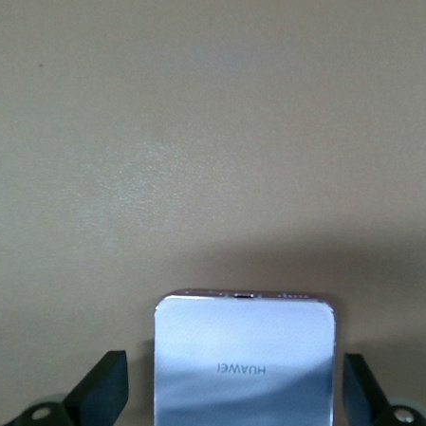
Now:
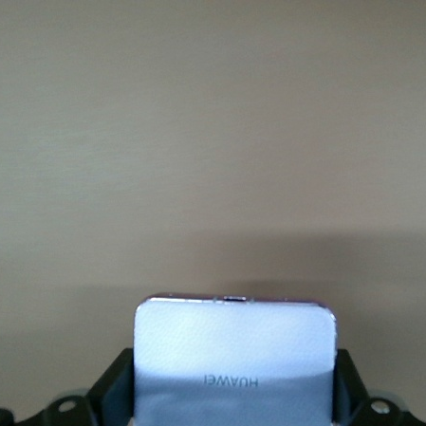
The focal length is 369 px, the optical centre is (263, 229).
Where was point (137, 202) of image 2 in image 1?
[329, 33]
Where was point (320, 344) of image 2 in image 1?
moved
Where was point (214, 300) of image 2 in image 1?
moved
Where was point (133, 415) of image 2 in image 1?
on the gripper
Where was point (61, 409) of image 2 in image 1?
on the gripper
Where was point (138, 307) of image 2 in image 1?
moved
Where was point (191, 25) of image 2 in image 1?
out of view
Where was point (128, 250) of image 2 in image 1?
[330, 98]
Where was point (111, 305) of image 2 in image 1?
[320, 176]
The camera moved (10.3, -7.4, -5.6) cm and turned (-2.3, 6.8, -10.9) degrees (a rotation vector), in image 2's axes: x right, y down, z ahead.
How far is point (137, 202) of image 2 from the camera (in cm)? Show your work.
Match in image 1: (329, 33)
Lens distortion: small
With the camera's turn undone = (329, 33) rotated by (2.3, -6.8, 10.9) degrees = (323, 30)
Disparity in x = 323 − 137 = 186 px
Pixels from centre = 323 − 263 = 60 px
Depth = (focal length × move right − pixels from centre × move ahead) / disparity = (369 × 10.3 − 60 × (-5.6)) / 186 = (3800.7 − (-336)) / 186 = 4136.7 / 186 = 22.2 cm
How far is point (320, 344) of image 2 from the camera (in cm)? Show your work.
Match in image 1: it moved, so can't triangulate
Estimated depth ≈ 13.4 cm
